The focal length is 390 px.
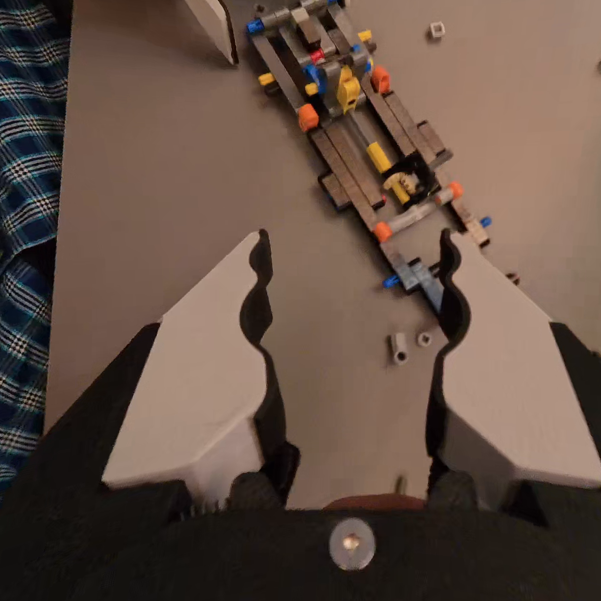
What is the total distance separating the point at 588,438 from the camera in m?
0.062

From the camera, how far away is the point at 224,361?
0.084 metres

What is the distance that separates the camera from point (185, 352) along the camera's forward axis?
0.286 ft

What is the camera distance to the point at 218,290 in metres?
0.104

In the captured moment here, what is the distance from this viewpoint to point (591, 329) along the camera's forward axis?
8.10 inches

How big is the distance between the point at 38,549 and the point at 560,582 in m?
0.066

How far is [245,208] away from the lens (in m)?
0.218

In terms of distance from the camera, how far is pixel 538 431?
0.064 metres

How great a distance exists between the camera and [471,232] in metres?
0.204

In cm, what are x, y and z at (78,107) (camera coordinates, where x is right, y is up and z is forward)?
(-11.7, 10.5, 22.3)

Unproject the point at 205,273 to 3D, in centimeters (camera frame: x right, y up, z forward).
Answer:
(-4.9, 1.6, 21.8)

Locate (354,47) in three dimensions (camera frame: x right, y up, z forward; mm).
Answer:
(29, 137, 200)

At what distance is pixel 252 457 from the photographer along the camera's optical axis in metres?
0.075

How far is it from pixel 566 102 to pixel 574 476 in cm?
24.4
